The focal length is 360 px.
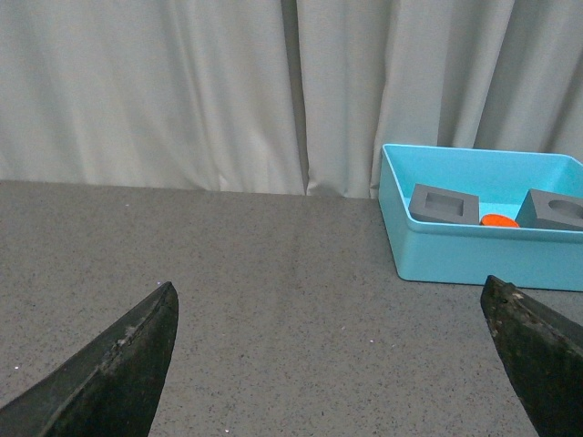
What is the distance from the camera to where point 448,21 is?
507 millimetres

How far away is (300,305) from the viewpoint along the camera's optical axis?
0.45 metres

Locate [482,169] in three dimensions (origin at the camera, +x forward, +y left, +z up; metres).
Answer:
(0.638, -0.338, 0.096)

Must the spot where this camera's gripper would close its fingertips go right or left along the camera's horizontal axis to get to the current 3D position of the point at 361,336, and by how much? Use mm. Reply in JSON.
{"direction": "right", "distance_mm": 70}

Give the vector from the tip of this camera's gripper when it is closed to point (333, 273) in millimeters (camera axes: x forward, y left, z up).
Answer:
(401, -49, -50)

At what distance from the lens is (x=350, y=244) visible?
0.56 meters

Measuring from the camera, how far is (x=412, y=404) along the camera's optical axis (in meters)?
0.35

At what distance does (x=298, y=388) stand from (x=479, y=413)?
0.571ft

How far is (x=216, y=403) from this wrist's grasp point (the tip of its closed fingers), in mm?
299

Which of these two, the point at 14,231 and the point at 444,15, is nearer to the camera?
the point at 444,15

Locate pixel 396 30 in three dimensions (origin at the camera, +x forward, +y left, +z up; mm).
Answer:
(509, -149, 273)

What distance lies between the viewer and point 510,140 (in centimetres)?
62.3

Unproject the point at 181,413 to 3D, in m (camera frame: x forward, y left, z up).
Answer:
(0.337, 0.102, -0.177)

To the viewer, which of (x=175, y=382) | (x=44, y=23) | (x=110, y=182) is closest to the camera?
(x=175, y=382)

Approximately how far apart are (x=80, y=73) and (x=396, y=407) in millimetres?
650

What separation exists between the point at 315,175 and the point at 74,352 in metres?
0.43

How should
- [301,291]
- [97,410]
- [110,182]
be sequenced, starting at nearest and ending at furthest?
[97,410] < [301,291] < [110,182]

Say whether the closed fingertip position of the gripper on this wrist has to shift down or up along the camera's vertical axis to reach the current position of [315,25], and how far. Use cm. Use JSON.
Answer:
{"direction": "up", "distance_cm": 29.5}

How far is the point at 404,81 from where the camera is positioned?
0.55 m

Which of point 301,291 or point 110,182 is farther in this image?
point 110,182

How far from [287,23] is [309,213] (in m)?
0.30

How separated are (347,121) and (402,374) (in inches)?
15.79

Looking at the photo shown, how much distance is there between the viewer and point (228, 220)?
23.88 inches

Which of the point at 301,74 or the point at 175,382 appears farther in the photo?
the point at 301,74

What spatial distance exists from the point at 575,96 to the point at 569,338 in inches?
28.06

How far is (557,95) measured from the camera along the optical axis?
23.45 inches

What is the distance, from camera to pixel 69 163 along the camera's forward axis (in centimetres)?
67.1
